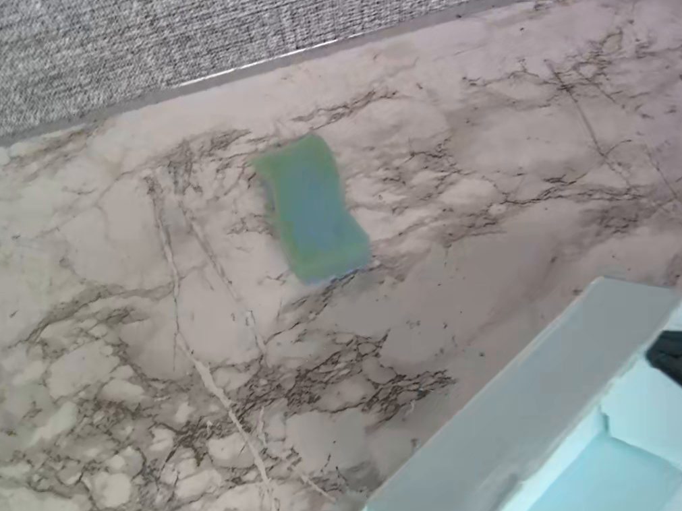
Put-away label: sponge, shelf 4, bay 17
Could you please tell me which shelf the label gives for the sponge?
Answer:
Shelf 4
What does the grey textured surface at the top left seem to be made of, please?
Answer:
Woven fabric
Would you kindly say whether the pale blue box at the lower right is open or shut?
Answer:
Open
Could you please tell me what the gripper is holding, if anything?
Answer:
Nothing visible
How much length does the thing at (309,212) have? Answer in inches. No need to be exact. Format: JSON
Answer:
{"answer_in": 4}
